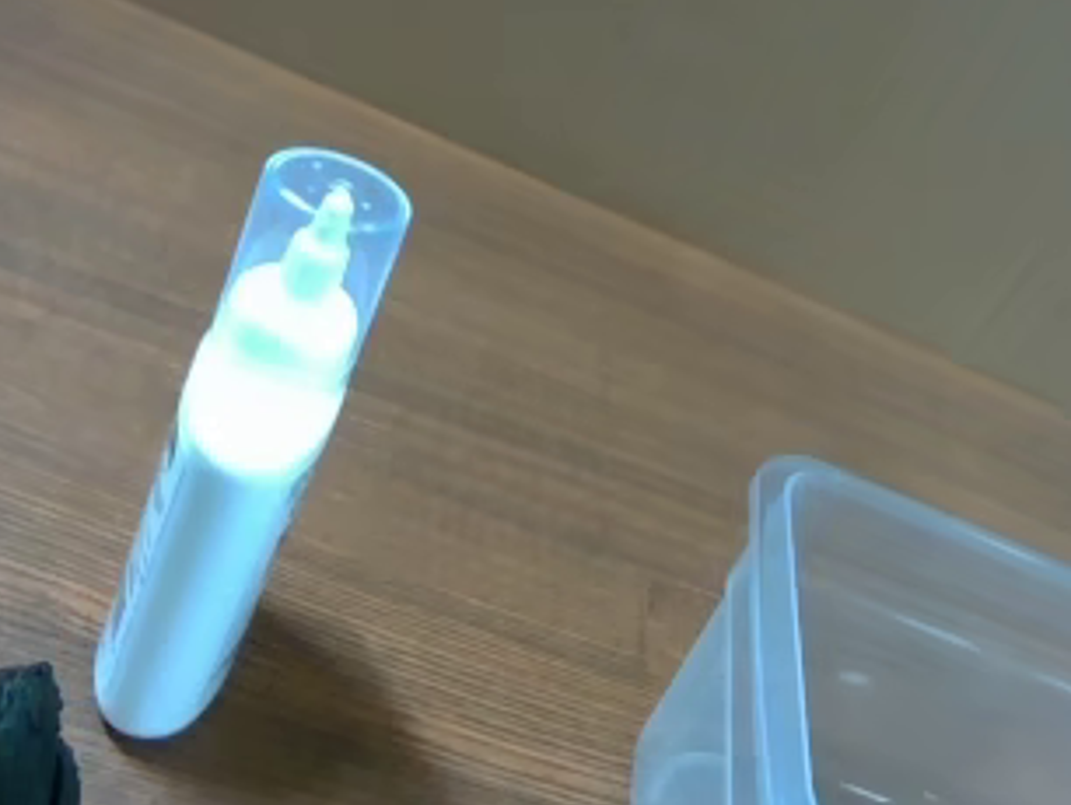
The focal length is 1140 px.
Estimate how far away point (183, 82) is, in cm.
53.0
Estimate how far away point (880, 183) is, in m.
0.60
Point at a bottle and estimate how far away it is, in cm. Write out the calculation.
Pixel: (323, 232)
Opposite edges: (177, 423), (311, 473)
Size in pixels = sqrt((311 - 177)^2 + (473 - 423)^2) = 143 px
Physical size ≈ 2.7 cm
Depth = focal length * physical size / size in pixels = 1140 * 2.7 / 143 = 21.5 cm
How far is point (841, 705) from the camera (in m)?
0.31
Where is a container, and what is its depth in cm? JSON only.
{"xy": [901, 736], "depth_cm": 31.5}
